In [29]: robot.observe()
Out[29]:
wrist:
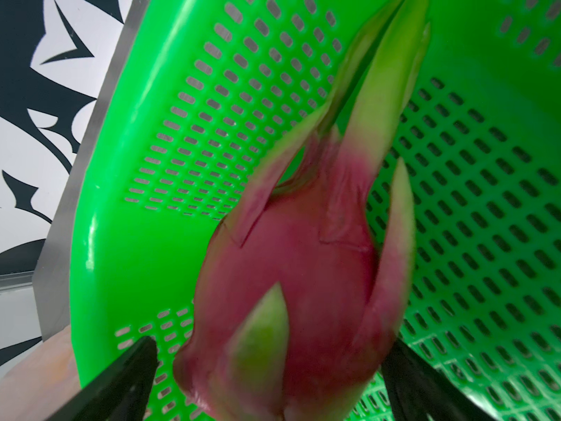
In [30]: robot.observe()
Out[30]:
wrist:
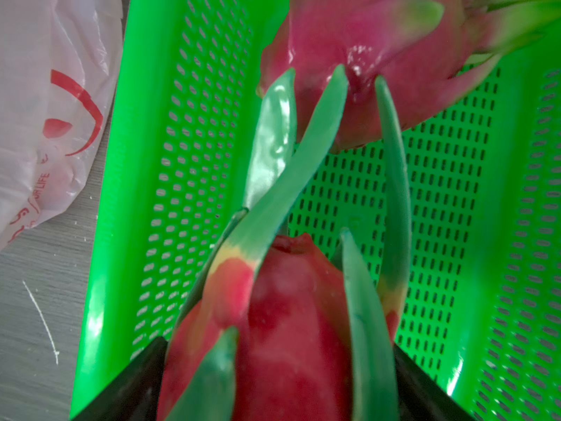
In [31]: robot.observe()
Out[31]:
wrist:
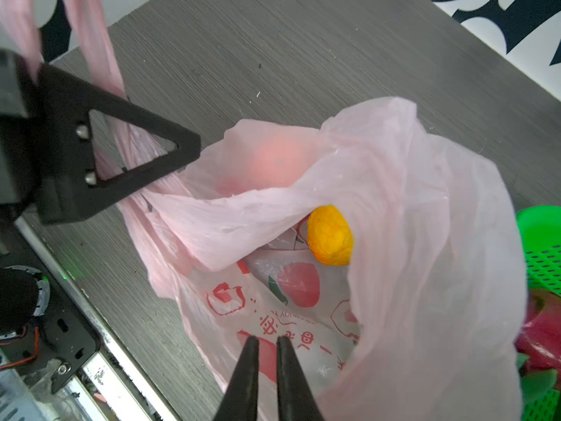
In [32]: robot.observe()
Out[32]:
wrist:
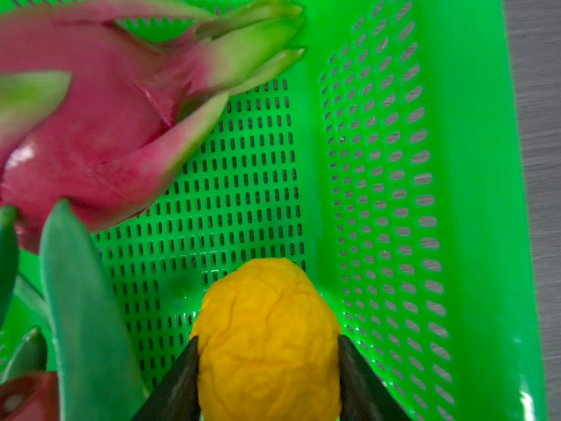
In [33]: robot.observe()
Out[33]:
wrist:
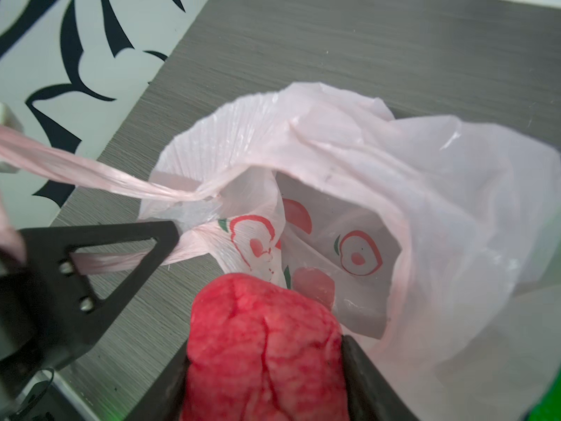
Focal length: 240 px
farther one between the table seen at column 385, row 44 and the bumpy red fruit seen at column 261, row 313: the table
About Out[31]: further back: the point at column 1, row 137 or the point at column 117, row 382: the point at column 117, row 382
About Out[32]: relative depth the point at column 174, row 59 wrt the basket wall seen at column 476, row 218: 0.025 m
